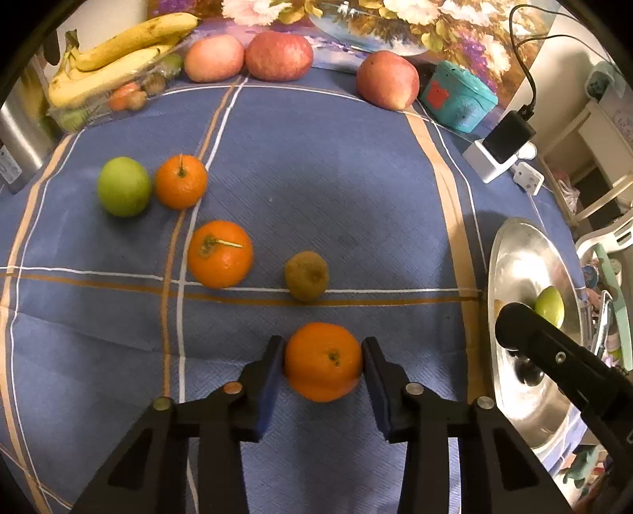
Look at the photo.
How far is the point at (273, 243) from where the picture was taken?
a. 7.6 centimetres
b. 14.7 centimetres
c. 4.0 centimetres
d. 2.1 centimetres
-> b
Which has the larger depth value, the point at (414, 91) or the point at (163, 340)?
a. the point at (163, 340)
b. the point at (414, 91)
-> b
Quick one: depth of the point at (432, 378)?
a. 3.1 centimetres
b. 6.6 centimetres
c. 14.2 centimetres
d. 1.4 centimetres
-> c
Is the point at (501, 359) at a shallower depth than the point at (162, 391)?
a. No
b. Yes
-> a
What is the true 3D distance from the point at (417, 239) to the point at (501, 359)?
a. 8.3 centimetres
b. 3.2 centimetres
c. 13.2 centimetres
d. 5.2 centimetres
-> c
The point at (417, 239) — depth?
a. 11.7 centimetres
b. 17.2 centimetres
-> b
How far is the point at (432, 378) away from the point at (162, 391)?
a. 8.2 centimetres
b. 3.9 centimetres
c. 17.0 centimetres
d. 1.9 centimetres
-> c
